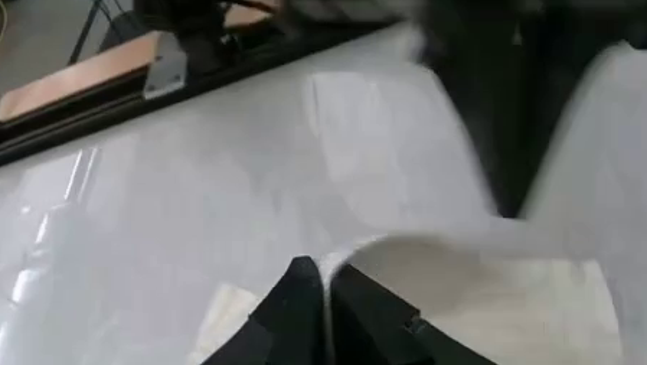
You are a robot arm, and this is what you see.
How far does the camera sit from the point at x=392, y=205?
0.335 metres

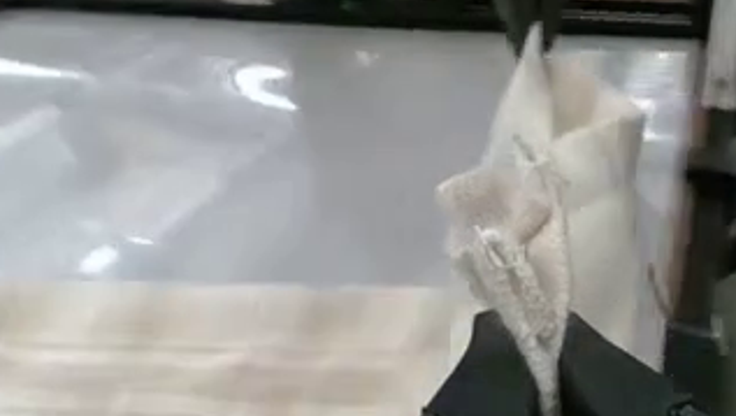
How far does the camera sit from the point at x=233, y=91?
0.601 metres

